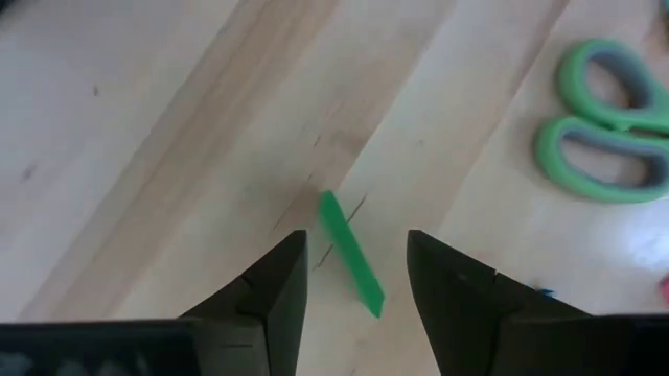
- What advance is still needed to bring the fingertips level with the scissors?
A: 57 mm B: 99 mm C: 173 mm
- A: 57 mm
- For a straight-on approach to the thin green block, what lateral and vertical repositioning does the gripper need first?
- Left: 4 mm / down: 15 mm.
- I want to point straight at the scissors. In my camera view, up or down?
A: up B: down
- A: up
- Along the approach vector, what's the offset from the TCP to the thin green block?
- 20 mm.
